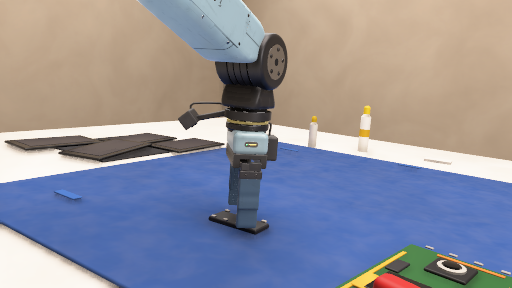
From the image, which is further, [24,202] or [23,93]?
[23,93]

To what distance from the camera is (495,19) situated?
2.373 meters

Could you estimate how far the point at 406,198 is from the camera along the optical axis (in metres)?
0.886

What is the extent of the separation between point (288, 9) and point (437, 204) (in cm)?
251.0

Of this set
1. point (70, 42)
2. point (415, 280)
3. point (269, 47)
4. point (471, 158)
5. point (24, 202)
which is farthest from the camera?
point (70, 42)

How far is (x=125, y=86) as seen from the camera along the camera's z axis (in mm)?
2737

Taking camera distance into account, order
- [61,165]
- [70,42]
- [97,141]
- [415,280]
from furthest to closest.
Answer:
[70,42], [97,141], [61,165], [415,280]

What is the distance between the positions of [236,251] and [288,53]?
2717mm

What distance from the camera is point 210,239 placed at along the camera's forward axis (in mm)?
599

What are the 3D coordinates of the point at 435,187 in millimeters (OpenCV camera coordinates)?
(419, 102, 1001)

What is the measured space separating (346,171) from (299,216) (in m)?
0.415

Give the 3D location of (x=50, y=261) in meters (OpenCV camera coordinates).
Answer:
(-0.248, 0.142, 0.517)

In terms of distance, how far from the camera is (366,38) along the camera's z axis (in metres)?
2.801

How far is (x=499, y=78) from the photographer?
238.9cm

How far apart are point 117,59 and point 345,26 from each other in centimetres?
150.0

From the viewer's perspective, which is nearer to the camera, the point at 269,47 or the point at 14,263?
the point at 14,263

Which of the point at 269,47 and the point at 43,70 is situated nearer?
the point at 269,47

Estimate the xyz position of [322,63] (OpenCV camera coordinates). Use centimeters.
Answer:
(46.5, -56.3, 299.7)

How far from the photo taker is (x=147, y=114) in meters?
2.920

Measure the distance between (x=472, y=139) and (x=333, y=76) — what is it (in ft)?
3.174

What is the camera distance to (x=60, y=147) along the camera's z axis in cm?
115.6

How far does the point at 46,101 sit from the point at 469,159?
2.080 m

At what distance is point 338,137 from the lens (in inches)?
70.38
